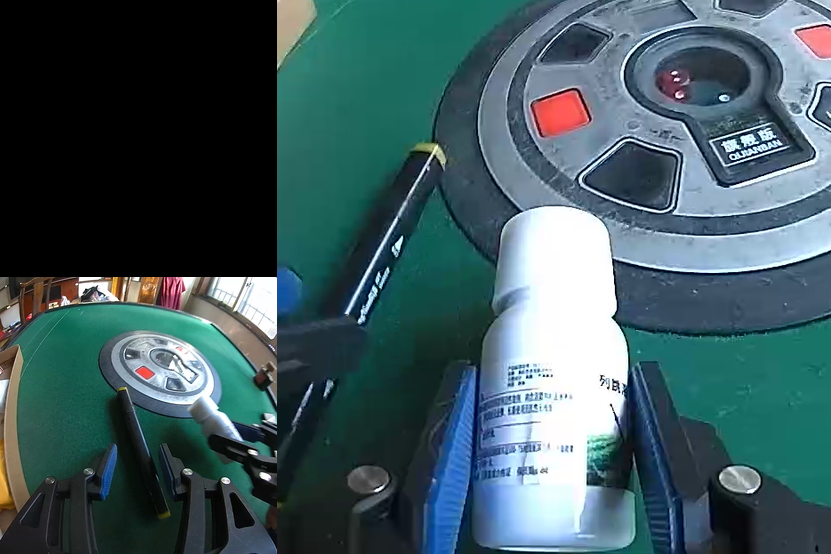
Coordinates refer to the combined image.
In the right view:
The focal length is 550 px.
- Checking: how far is the round grey control panel @ (702,121) from the white labelled bottle @ (551,388)? A rough figure will do.
- 13 cm
- Could a parallel gripper set to 6 cm close around the white labelled bottle @ (551,388)?
- yes
- The marker @ (382,254) vs the white labelled bottle @ (551,388), which is nearer the lens?
- the white labelled bottle
- Estimate depth: the round grey control panel @ (702,121). A rough figure will do.
- 20 cm
